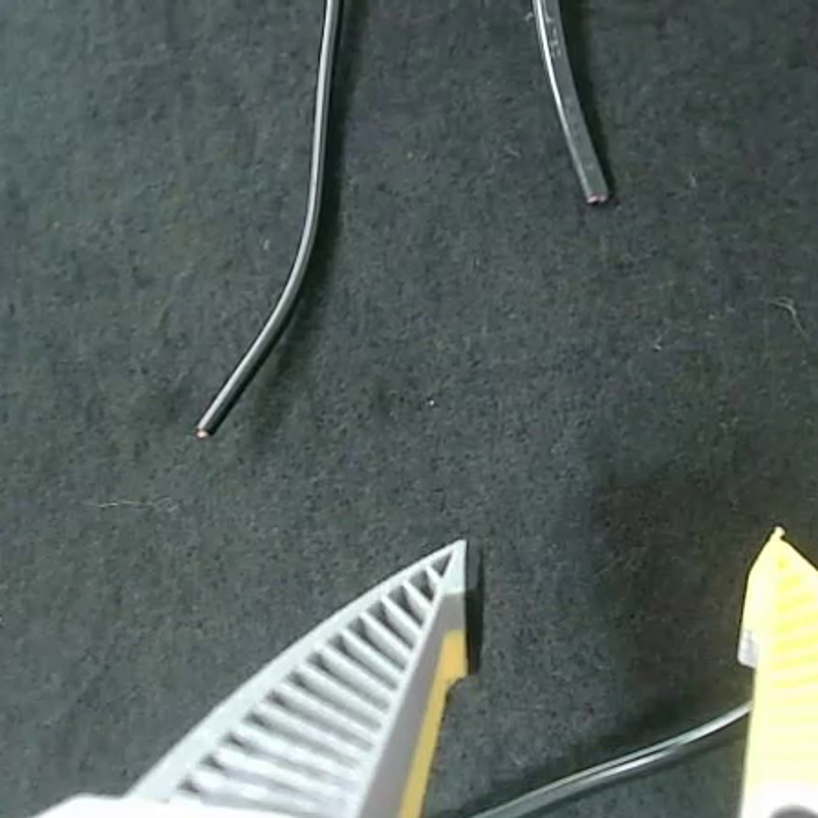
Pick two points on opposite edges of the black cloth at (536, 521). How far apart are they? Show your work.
Real size ≈ 14.2 cm
Edge pixels: (536, 48), (536, 782)
Size in pixels = 782 - 48 = 734 px
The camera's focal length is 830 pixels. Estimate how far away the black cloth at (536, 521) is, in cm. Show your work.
Distance = focal length * real size / size in pixels = 830 * 14.2 / 734 = 16.1 cm
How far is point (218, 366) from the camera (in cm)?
17.9
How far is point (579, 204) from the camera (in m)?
0.162
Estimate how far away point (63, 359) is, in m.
0.191
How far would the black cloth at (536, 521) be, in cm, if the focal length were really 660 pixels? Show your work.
Distance = focal length * real size / size in pixels = 660 * 14.2 / 734 = 12.8 cm
